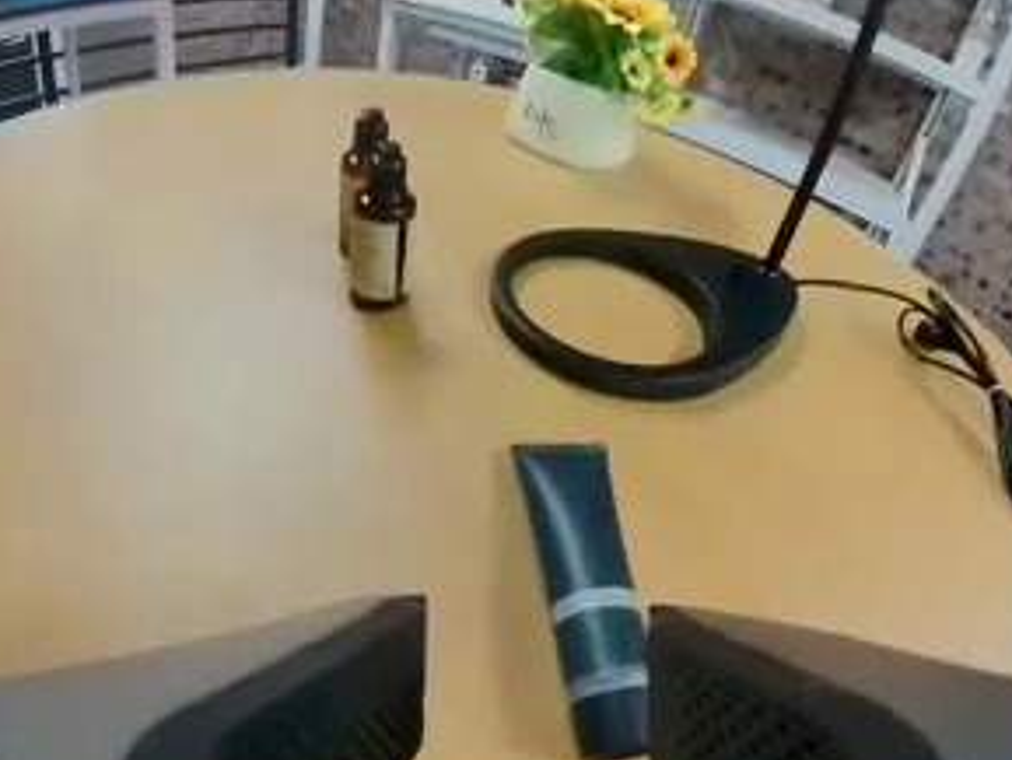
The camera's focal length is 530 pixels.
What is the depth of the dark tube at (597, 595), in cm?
15.7
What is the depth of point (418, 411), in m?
0.218
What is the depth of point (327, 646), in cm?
7.7
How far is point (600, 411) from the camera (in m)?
0.243
